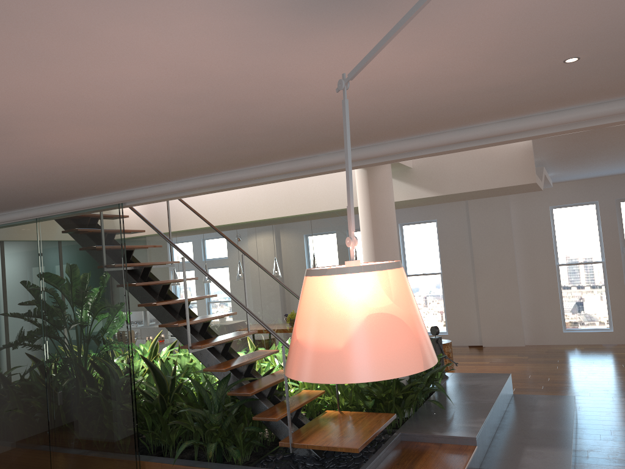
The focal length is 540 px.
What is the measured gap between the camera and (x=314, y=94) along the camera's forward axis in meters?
2.04

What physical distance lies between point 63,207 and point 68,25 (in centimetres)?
310

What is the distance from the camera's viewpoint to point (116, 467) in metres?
3.99

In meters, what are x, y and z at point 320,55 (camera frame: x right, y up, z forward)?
(0.02, 0.55, 1.66)

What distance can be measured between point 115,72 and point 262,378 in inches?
121

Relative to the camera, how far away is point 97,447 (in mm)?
4087

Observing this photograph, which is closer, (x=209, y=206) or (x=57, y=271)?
(x=57, y=271)

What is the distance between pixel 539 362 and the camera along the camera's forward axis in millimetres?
7875

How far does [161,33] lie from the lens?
55.8 inches

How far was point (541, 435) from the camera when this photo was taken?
445 cm

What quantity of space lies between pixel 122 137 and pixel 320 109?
895mm

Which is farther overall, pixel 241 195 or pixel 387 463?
pixel 241 195

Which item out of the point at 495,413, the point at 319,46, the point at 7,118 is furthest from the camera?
the point at 495,413

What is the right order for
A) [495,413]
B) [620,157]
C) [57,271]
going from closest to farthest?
[57,271], [495,413], [620,157]

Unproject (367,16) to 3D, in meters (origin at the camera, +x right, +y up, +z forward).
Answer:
(0.14, 0.57, 1.42)

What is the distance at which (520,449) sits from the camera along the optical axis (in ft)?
13.7

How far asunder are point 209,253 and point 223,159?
3.76 meters

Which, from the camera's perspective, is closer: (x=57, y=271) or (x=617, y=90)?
(x=617, y=90)

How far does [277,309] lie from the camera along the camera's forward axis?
20.5 feet

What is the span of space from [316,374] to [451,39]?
1.08 meters

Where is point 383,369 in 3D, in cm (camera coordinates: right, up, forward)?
(14, -27, 110)

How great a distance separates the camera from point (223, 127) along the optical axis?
2387mm

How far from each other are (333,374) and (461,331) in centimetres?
923
